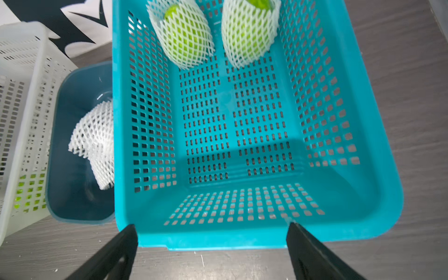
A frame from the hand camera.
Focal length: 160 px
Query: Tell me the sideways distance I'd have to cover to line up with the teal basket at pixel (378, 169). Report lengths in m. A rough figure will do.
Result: right 0.12
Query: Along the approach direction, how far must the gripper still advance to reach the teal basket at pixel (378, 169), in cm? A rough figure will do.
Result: 4
